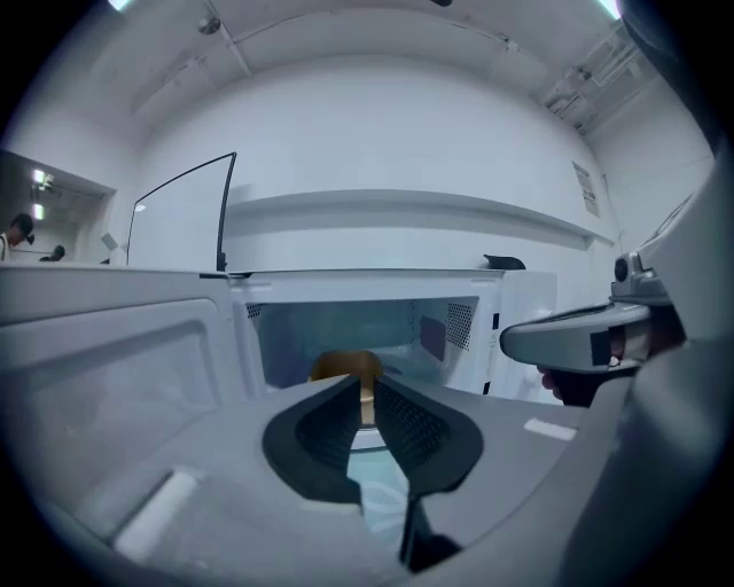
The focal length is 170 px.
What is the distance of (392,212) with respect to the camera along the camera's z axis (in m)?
0.991

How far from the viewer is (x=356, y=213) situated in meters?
0.990

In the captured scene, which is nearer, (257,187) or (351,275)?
(351,275)

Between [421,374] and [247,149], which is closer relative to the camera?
[421,374]

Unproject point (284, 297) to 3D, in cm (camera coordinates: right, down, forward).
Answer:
(-8.6, 0.7, 17.2)

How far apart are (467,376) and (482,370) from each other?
2.4cm

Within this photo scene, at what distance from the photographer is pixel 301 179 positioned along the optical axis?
0.828 m

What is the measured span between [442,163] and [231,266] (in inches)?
58.84

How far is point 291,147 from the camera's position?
0.818 meters

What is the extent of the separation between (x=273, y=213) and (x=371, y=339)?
1.022m

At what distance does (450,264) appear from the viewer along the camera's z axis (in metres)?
1.007

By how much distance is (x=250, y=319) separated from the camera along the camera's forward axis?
177 millimetres

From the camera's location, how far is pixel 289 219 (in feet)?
3.237

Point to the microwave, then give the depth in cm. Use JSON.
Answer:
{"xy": [470, 358], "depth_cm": 21.8}

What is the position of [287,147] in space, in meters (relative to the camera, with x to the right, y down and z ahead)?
(-0.484, -0.879, 0.818)

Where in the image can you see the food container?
(346, 368)

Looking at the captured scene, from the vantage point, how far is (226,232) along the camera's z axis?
982 millimetres

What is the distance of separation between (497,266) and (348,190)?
95.6cm

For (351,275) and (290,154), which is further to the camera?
(290,154)
